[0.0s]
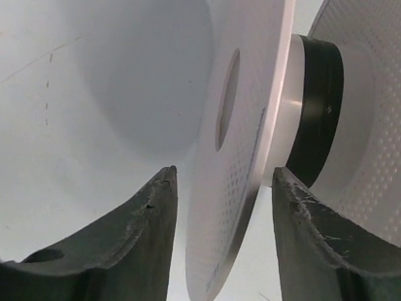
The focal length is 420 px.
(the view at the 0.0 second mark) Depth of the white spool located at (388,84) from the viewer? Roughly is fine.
Its depth is about 17 cm.
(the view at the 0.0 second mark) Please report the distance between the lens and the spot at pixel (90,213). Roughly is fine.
Its depth is about 31 cm.
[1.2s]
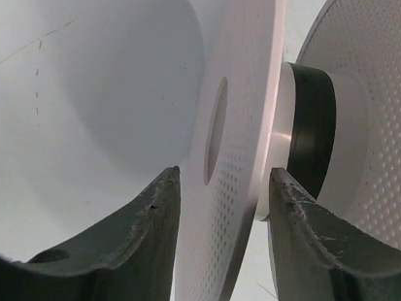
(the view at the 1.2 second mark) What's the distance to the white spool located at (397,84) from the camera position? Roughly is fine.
15 cm or so.
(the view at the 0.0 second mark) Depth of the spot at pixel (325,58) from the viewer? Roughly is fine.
Around 18 cm.
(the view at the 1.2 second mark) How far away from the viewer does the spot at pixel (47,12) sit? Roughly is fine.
It's 29 cm away.
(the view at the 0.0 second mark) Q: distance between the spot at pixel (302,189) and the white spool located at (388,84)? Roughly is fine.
8 cm or so.
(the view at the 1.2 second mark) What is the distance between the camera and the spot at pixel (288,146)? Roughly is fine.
Maybe 17 cm.
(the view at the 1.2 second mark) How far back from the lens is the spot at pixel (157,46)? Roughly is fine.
Estimated at 30 cm.
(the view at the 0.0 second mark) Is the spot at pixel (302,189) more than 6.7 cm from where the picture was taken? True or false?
True
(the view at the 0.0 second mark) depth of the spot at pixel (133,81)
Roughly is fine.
The spot at pixel (133,81) sits about 31 cm away.
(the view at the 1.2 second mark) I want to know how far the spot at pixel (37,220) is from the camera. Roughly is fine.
The spot at pixel (37,220) sits about 31 cm away.
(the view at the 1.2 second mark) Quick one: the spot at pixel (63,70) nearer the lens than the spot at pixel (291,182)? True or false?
False
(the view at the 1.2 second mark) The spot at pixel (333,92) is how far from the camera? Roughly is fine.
Roughly 18 cm.
